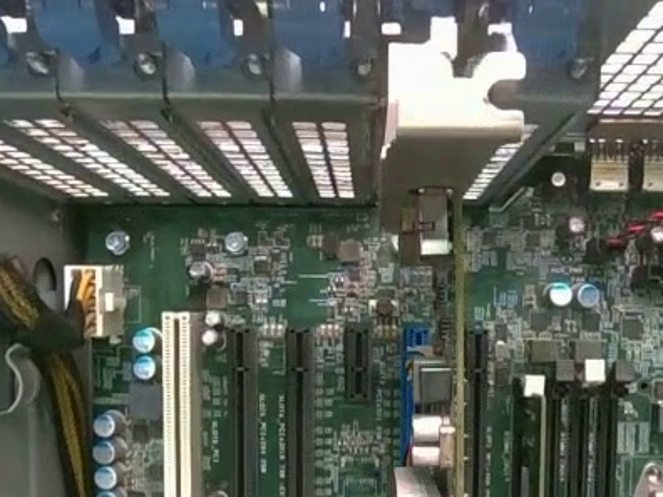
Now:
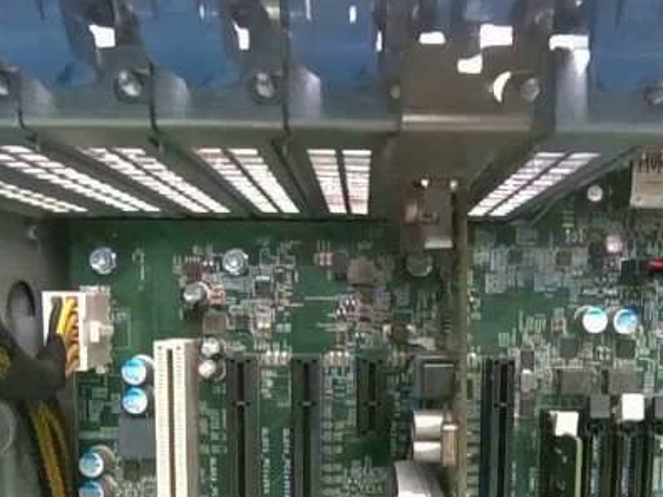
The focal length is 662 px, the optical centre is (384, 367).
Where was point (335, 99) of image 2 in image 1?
[313, 75]
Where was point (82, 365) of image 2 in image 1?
[98, 331]
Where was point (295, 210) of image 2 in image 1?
[289, 194]
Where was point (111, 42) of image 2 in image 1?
[132, 31]
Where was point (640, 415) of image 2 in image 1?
[601, 378]
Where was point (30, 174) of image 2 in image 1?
[59, 152]
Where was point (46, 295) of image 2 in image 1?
[67, 268]
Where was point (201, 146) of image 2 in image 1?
[204, 119]
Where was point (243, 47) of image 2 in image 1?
[237, 34]
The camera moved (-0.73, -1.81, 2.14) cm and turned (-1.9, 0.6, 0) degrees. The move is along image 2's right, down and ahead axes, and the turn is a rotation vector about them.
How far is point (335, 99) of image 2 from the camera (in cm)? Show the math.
Same point in image 1: (313, 75)
Lens distortion: small
Corrected for the turn = (313, 75) rotated by (1.9, -0.6, 0) degrees = (305, 48)
Disparity in y = 48 − 99 = -51 px
Pixels from centre = 48 − 367 = -319 px
Depth = (focal length × move down − pixels from centre × move ahead) ÷ disparity = (662 × (-1.81) − (-319) × 2.14) ÷ (-51) = (-1198.22 − (-682.66)) ÷ (-51) = -515.56 ÷ (-51) = 10.1 cm
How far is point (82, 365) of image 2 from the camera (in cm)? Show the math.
Same point in image 1: (98, 331)
Lens distortion: small
Corrected for the turn = (98, 331) rotated by (1.9, -0.6, 0) degrees = (89, 309)
Disparity in y = 309 − 365 = -56 px
Pixels from centre = 309 − 367 = -58 px
Depth = (focal length × move down − pixels from centre × move ahead) ÷ disparity = (662 × (-1.81) − (-58) × 2.14) ÷ (-56) = (-1198.22 − (-124.12)) ÷ (-56) = -1074.1 ÷ (-56) = 19.2 cm
